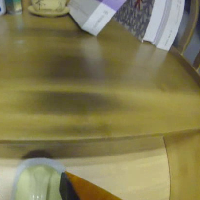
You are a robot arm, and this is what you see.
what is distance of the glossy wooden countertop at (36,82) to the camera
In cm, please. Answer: 13.8 cm or so.
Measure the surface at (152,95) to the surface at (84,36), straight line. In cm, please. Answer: Approximately 14.4 cm.
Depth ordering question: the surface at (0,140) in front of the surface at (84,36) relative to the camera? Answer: yes
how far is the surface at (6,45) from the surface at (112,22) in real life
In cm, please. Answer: I'd say 25.5 cm.
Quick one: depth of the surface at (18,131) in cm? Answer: Its depth is about 10.2 cm.
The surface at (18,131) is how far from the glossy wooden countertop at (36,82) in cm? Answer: Just about 5.9 cm.
